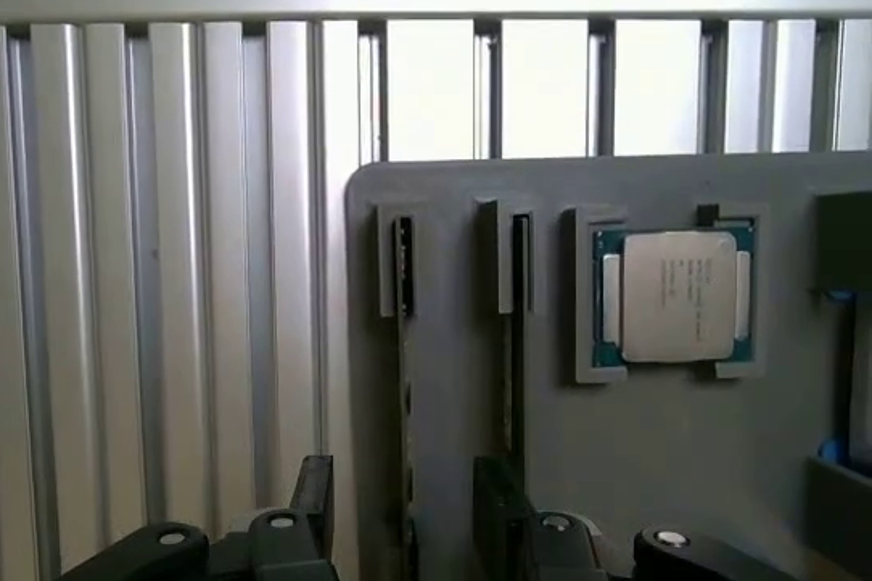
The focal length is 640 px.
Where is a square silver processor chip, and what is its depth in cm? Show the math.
Location: (676, 272)
Endpoints: (678, 232), (678, 361)
Span in the image = 361 - 232 = 129 px
Real span ~ 4.2 cm
Distance from the camera = focal length * real span / span in the image = 640 * 4.2 / 129 = 20.8 cm
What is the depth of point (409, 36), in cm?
21.9
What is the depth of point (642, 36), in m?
0.22
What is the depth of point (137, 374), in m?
0.23
